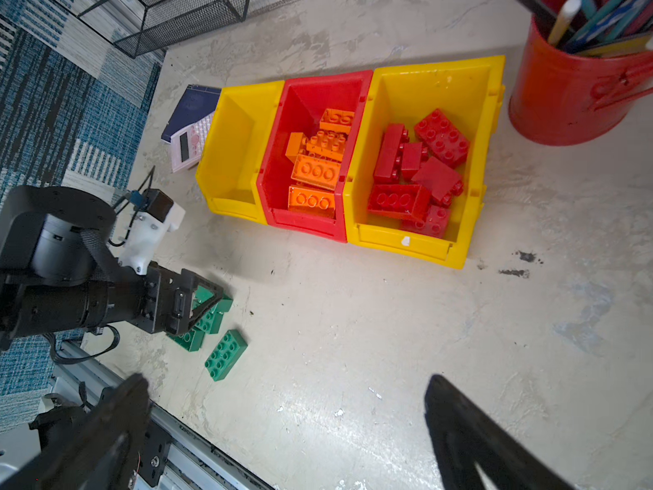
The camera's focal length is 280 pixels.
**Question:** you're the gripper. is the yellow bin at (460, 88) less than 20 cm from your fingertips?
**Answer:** no

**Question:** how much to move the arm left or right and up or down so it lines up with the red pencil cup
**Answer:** About 23.1 cm right and 7.9 cm up.

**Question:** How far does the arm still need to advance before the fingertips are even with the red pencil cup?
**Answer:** About 18.1 cm.

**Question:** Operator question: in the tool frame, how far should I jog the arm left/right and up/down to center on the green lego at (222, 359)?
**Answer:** The sideways and vertical offset from the gripper's axis to the green lego at (222, 359) is 8.8 cm left and 24.4 cm down.

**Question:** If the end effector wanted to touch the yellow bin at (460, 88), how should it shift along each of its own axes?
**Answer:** Move 18.2 cm right, 8.2 cm up and 26.0 cm forward.

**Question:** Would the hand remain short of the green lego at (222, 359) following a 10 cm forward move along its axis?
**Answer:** yes

